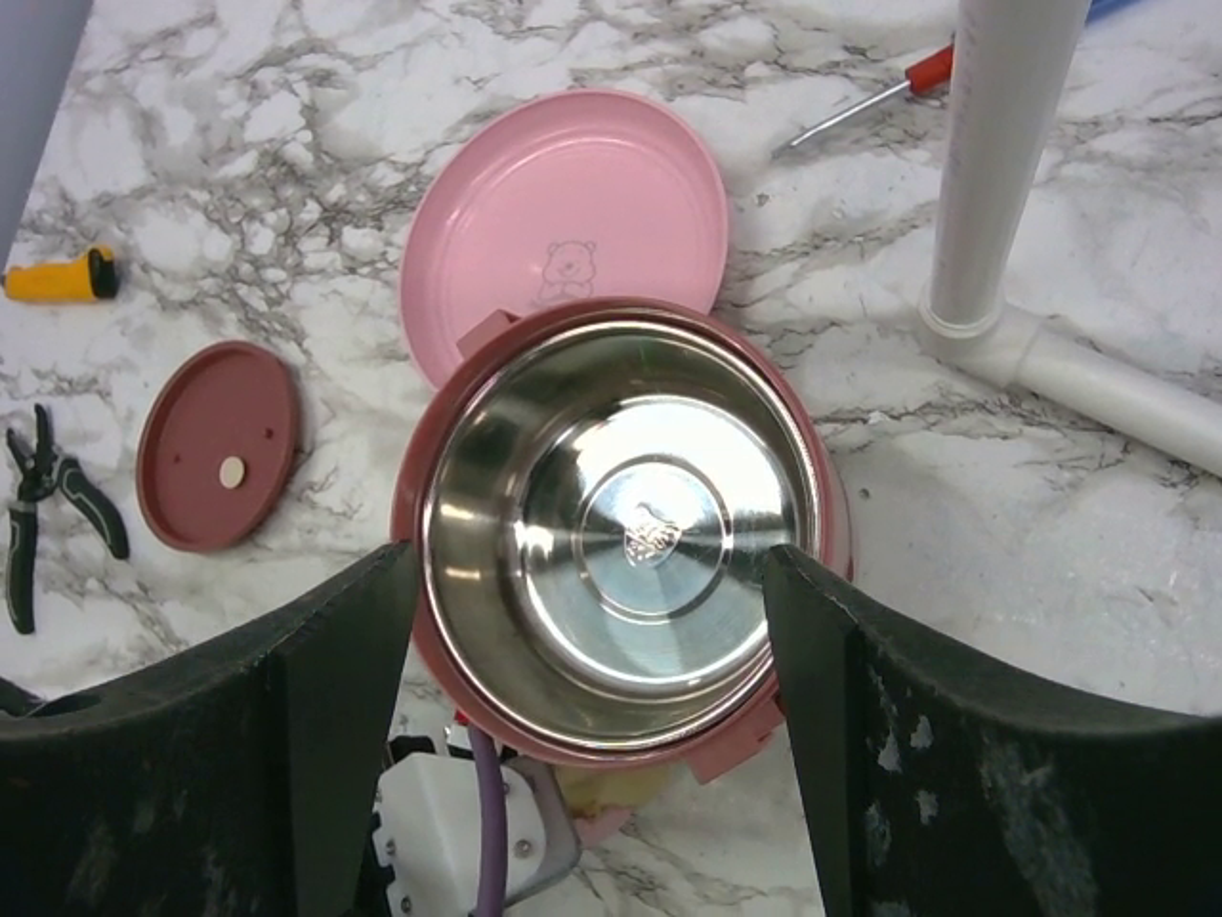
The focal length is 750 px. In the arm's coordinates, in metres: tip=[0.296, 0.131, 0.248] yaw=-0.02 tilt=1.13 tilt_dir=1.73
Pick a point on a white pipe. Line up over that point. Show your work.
White pipe: at (1016, 46)
Spot straight below the gripper: (731, 593)
Error right in the image ≈ 0.092 m
Error up in the image ≈ 0.105 m
Image right, in the arm's axes = (cos(yaw), sin(yaw)) = (cos(-0.02), sin(-0.02)) = (1.000, -0.020)
Image up, in the arm's axes = (-sin(yaw), cos(yaw)) = (0.020, 1.000)
Move = error right × image right + error up × image up = 0.092 × (1.000, -0.020) + 0.105 × (0.020, 1.000) = (0.094, 0.103) m
Goal = tip + move = (0.296, 0.131) + (0.094, 0.103) = (0.390, 0.234) m
Distance to move = √(0.094² + 0.103²) = 0.139 m
Lined up before the move (within 0.02 m)? 0.139 ≥ 0.02, so no
